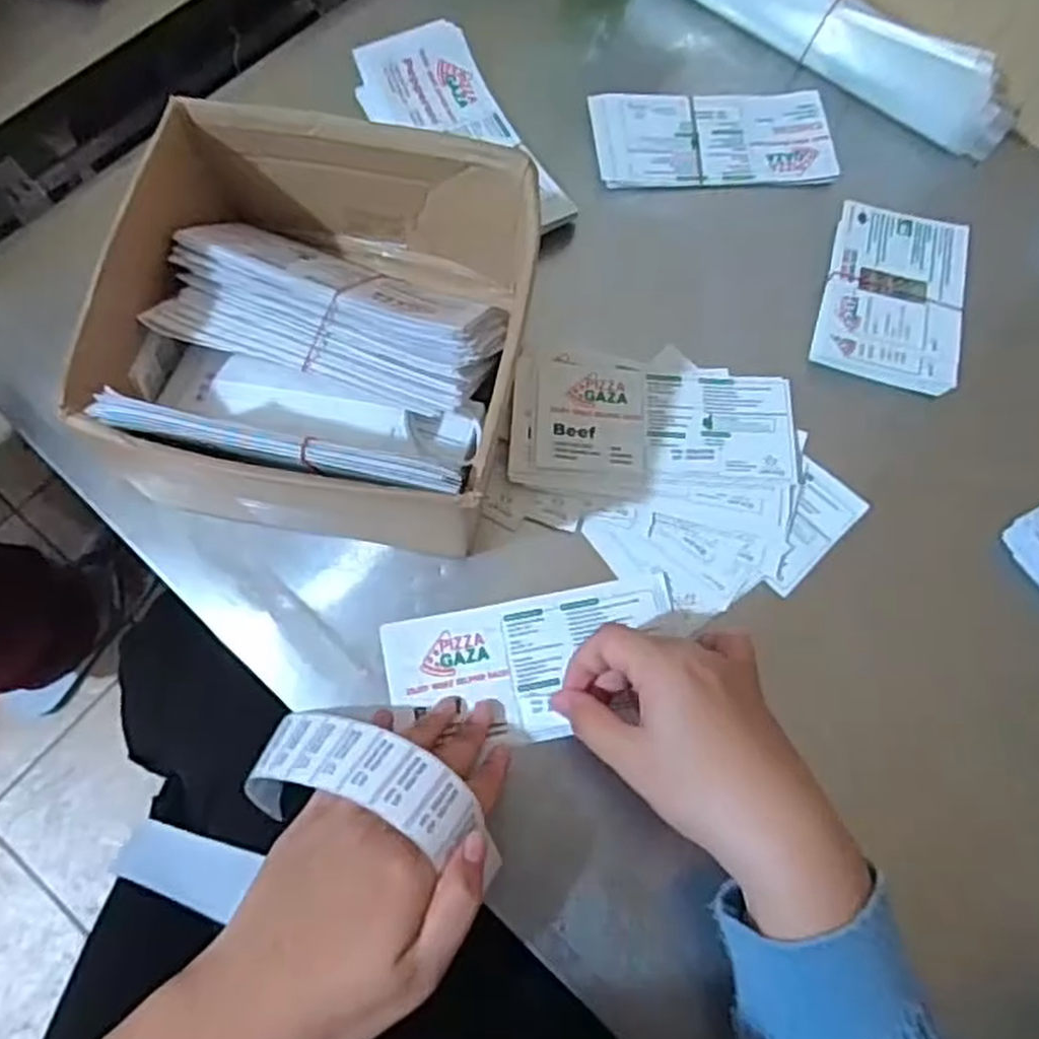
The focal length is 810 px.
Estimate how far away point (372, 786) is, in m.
0.34
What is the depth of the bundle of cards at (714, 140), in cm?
53.1
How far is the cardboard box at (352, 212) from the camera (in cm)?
41.2
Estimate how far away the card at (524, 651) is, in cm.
41.9
